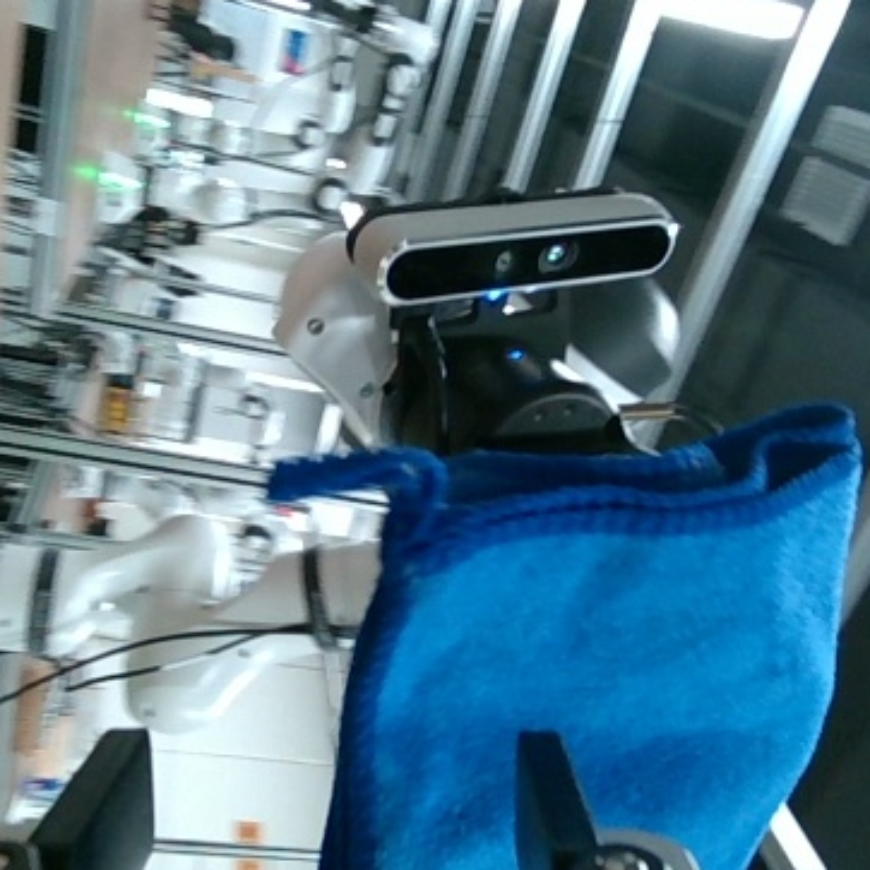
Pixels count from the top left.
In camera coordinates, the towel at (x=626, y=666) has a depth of 19.1 centimetres.
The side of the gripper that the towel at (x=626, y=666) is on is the right.
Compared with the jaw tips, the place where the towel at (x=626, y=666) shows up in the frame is higher.
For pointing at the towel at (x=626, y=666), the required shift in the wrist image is up.
